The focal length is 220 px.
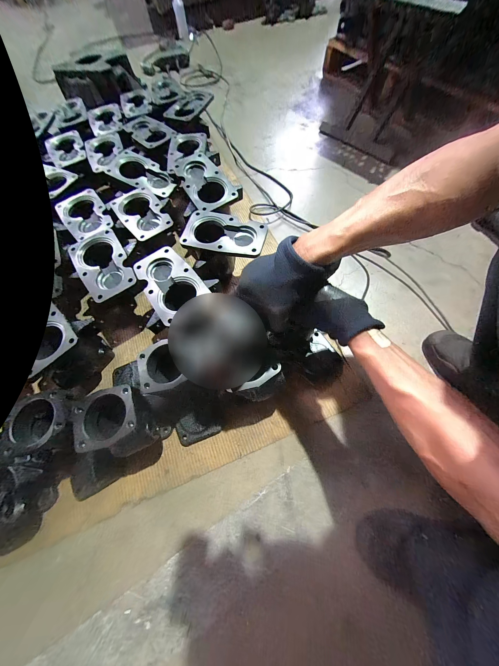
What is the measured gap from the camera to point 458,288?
0.55 meters

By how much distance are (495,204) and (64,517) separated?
78.0 centimetres

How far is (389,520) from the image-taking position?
14.42 inches

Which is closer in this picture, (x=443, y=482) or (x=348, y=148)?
(x=443, y=482)

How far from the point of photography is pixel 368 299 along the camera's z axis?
0.57 m

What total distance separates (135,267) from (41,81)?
1.74 m

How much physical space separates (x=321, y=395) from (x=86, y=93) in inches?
53.72

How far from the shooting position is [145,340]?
21.36 inches

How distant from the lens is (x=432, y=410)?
222mm

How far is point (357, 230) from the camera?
9.48 inches

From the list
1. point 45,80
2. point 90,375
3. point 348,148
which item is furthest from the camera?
point 45,80

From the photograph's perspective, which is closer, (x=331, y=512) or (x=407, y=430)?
(x=407, y=430)

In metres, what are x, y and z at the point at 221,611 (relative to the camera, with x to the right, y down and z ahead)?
(-0.045, 0.448, 0.348)

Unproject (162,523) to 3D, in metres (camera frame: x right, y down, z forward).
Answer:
(-0.160, 0.351, 0.397)

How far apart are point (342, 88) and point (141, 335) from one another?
4.379 feet

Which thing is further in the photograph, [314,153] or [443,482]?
[314,153]

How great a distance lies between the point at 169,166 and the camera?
0.60 m

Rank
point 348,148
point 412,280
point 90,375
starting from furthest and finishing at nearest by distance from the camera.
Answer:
1. point 348,148
2. point 412,280
3. point 90,375

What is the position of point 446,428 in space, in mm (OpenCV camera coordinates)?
(195, 94, 213)

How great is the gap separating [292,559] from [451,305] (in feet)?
2.14

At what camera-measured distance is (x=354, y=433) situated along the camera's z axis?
1.425ft

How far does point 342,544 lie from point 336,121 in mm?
1268

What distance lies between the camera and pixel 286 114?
916mm
